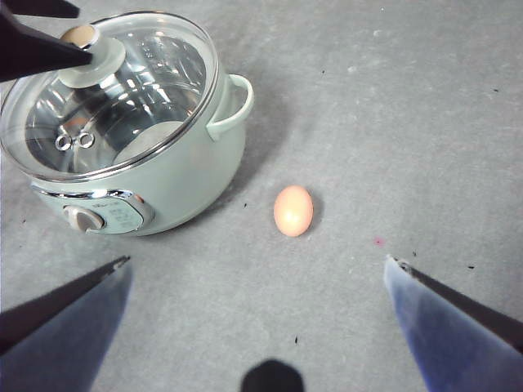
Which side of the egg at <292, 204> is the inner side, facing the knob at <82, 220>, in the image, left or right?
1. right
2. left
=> 2.
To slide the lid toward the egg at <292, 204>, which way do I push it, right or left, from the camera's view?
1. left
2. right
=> 2.
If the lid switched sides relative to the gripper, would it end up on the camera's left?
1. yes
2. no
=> 2.
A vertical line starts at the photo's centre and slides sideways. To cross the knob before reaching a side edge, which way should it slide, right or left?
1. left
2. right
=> 1.
